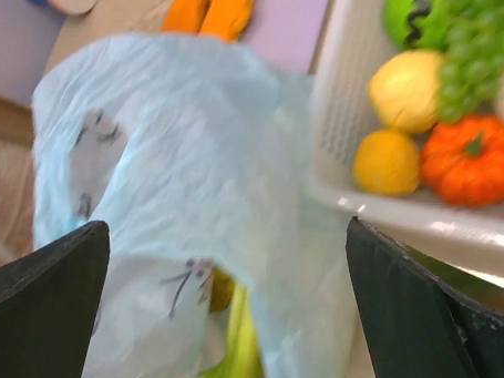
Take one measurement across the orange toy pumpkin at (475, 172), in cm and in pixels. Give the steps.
Actual size ≈ 7.3 cm
Edges: (475, 115), (475, 206)
Size in the image = 206 - 115 = 91 px
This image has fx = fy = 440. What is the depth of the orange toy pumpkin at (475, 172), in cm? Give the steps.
Distance = focal length · actual size / size in the image = 440 · 7.3 / 91 = 35.3 cm
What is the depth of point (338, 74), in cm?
38.0
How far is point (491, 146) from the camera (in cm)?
33.5
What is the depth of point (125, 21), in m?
0.684
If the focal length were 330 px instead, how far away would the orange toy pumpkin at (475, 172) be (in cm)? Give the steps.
Distance = focal length · actual size / size in the image = 330 · 7.3 / 91 = 26.5 cm
